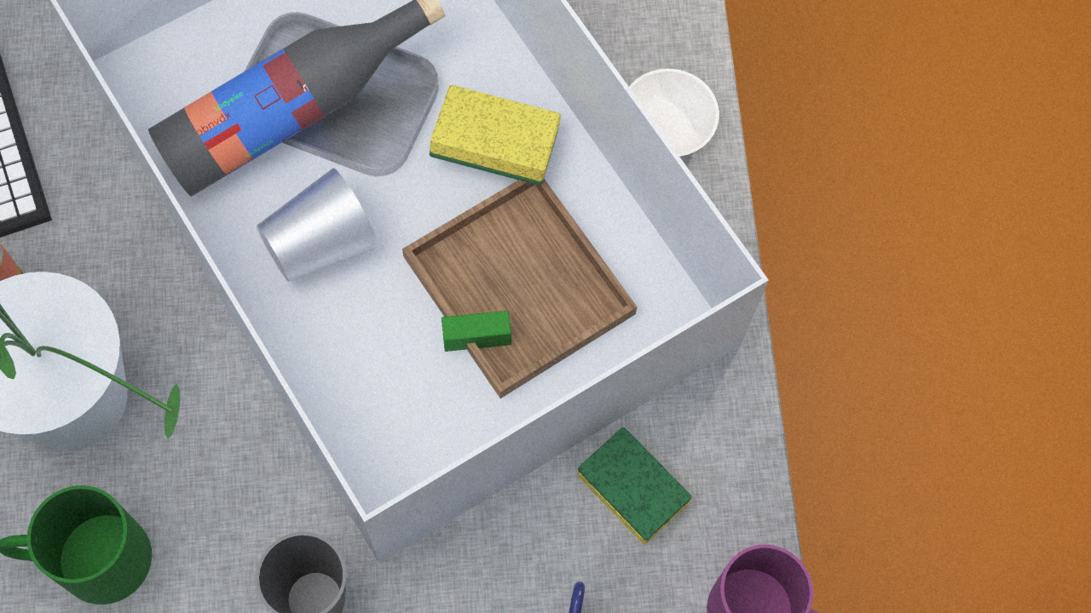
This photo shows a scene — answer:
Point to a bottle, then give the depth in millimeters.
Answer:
(281,95), 1520 millimeters

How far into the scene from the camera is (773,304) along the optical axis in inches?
91.97

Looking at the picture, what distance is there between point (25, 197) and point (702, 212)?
0.66 meters

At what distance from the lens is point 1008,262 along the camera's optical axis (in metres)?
2.37

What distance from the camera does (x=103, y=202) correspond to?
157.9 cm

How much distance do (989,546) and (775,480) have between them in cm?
84.1

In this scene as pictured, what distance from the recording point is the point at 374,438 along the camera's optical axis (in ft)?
4.92

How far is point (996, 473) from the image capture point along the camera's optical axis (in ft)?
7.40

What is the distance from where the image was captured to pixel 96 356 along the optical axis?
4.542ft

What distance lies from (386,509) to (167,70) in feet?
1.88

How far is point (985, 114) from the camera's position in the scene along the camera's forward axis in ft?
8.05

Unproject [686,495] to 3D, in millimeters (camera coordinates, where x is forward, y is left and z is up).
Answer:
(1466, -128, -173)

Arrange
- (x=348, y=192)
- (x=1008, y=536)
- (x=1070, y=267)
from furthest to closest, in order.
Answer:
(x=1070, y=267) > (x=1008, y=536) > (x=348, y=192)

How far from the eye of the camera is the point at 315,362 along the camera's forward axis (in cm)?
152.4

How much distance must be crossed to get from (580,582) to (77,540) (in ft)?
1.51

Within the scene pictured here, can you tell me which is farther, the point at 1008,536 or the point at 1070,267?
the point at 1070,267

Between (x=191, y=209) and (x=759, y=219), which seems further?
(x=759, y=219)

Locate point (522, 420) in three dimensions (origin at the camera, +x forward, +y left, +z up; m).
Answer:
(1.509, 0.022, -0.107)
